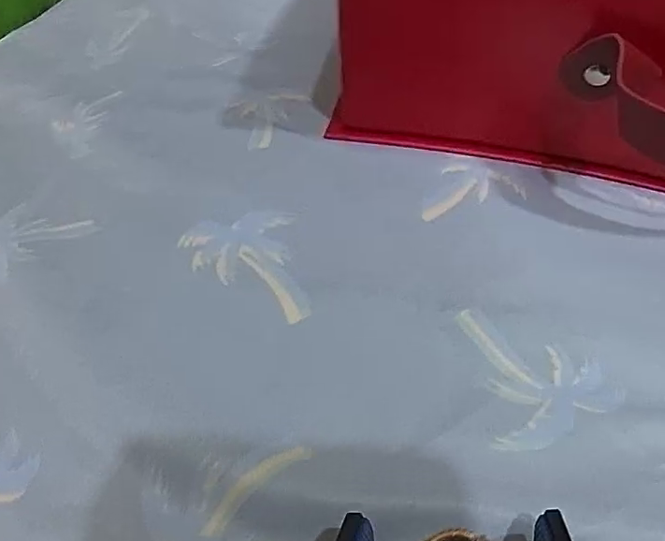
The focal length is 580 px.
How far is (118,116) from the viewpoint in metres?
0.256

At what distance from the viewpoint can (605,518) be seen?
120 mm

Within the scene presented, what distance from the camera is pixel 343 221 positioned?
0.650 ft

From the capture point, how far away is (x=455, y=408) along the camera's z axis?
145mm

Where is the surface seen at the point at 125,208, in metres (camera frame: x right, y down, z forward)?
(-0.078, -0.025, 0.208)

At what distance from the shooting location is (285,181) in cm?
21.5

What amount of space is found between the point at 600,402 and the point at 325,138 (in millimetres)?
150

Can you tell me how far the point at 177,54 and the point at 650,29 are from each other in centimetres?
23.5

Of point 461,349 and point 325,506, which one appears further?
point 461,349

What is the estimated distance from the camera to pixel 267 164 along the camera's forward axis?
0.224m

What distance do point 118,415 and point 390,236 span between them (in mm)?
103

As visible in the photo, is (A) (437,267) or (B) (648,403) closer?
(B) (648,403)

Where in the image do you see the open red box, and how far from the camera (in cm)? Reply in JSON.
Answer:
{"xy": [640, 79], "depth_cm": 16.9}

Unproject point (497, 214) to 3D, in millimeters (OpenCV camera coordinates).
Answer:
(58, -21, 200)

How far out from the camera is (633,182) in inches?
8.57

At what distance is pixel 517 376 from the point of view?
151 mm

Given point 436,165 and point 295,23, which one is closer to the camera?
point 436,165

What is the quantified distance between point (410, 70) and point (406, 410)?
12.9cm
